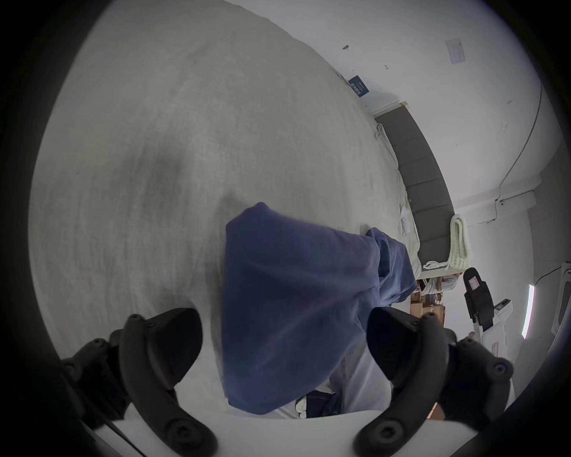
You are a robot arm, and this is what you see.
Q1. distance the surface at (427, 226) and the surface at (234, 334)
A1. About 99.8 centimeters.

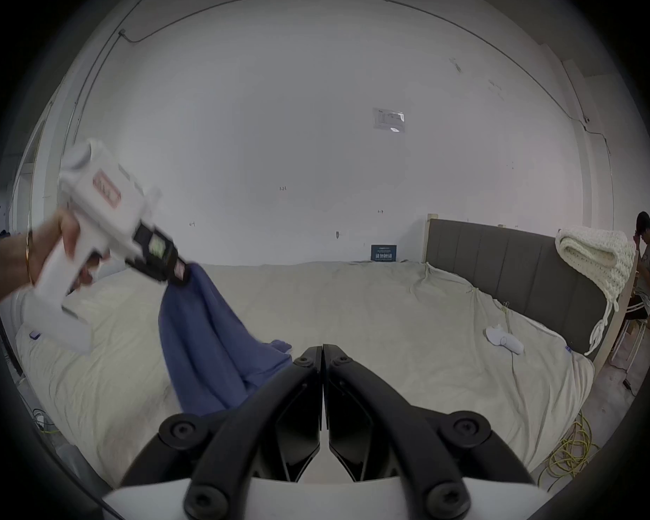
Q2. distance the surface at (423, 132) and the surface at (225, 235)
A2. About 149.6 centimeters.

